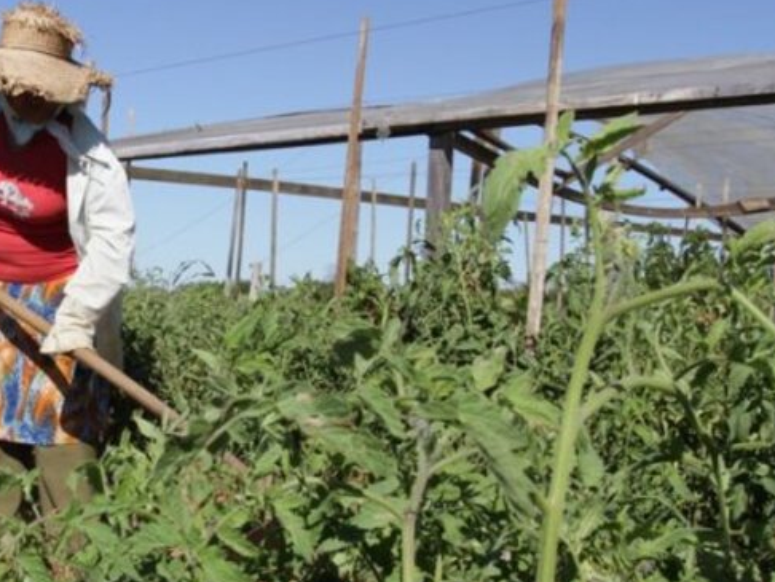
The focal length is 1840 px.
- Compute the norm of the vector from the white jacket at x=86, y=209 to the straw hat at x=31, y=56. A rough figure will do.
- The distance of the white jacket at x=86, y=209 from the straw hat at x=31, y=56 is about 0.4 m.
- i need the depth for the wooden hoe handle
A rough figure will do.
- The wooden hoe handle has a depth from the camera of 4.7 m.
- Does the gap between the lens and the colorful floral skirt exceed 11 m?
- No.
- Is the straw hat less than 2 m from the camera?
- No.
- Looking at this photo, what's the depth of point x=88, y=192? A rough figure will do.
- Along the camera's viewing axis, point x=88, y=192 is 4.9 m out.
